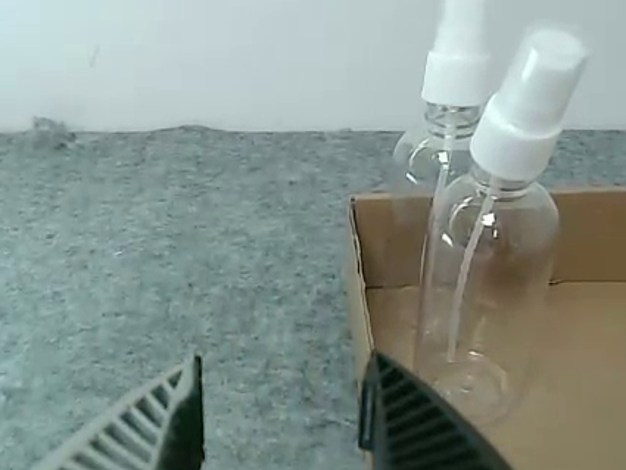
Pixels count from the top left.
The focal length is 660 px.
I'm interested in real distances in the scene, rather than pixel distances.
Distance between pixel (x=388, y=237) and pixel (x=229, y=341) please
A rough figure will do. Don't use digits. eighty-eight millimetres
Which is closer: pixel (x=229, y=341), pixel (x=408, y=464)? pixel (x=408, y=464)
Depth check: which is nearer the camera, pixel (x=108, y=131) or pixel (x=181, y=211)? pixel (x=181, y=211)
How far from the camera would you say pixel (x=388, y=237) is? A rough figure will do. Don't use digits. three hundred ten millimetres
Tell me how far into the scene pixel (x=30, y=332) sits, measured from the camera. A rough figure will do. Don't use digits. three hundred eight millimetres
